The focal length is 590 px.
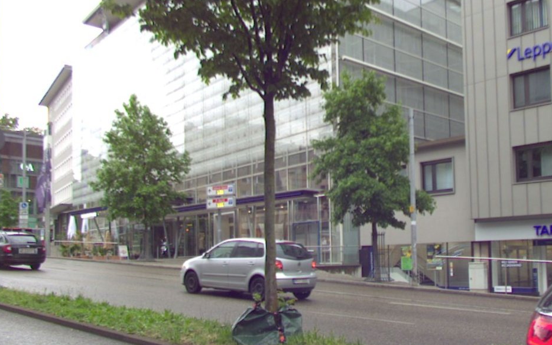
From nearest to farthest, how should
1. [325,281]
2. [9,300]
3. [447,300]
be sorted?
[9,300]
[325,281]
[447,300]

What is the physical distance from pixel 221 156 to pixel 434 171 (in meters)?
19.3

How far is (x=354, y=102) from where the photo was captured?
20.9m

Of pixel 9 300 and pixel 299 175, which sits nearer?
pixel 9 300

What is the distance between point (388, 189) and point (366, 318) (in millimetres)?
10481

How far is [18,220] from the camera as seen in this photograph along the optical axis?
147 ft

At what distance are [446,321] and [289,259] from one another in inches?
150

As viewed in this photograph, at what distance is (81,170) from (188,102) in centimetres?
2470

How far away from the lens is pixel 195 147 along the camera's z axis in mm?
44806

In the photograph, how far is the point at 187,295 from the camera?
15.0m

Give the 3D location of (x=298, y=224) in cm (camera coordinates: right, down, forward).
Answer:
(146, 313, 3629)

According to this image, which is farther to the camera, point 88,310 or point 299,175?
point 299,175

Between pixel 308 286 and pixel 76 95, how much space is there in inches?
2415

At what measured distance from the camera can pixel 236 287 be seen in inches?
546

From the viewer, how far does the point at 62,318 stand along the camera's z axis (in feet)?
31.1

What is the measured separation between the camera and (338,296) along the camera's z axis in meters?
15.7

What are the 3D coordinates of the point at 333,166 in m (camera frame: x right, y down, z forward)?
(2.09, -0.21, 20.98)

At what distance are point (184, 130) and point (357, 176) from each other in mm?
27956

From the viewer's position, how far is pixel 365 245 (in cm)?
3094

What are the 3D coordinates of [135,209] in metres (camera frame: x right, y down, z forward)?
(-7.47, 1.94, 32.11)

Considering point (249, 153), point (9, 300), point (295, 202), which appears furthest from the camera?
point (249, 153)

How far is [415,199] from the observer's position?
19.3 metres

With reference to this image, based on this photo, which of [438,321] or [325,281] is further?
[325,281]
